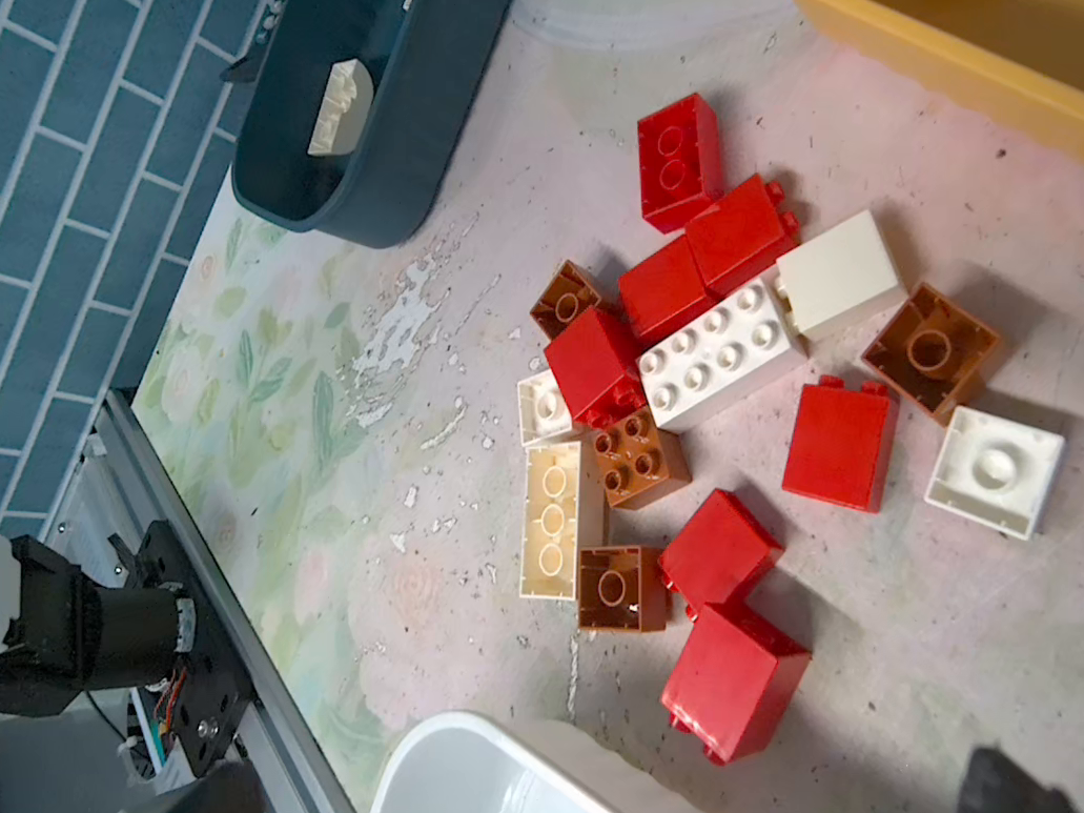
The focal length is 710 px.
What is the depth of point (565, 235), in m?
0.38
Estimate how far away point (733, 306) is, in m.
0.29
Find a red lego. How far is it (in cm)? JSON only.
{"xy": [843, 433], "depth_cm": 25.4}
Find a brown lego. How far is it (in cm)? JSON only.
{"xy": [934, 346], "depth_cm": 24.5}
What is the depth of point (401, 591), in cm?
39.7
